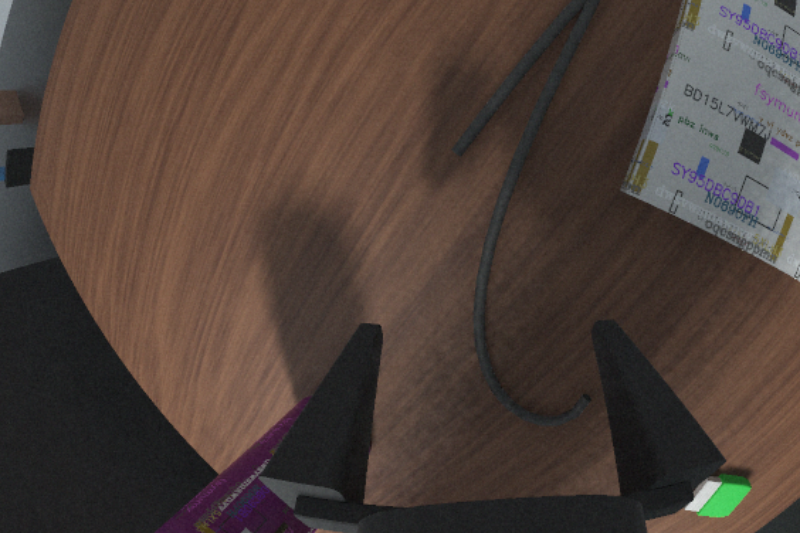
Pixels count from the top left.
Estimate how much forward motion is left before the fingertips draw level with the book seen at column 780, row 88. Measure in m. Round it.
0.04 meters
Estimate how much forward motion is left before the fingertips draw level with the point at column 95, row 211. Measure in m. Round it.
0.13 meters
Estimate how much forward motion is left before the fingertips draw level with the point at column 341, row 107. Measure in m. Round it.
0.09 meters
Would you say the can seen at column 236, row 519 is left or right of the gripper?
Left
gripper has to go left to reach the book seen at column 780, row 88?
No
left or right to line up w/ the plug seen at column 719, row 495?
Right
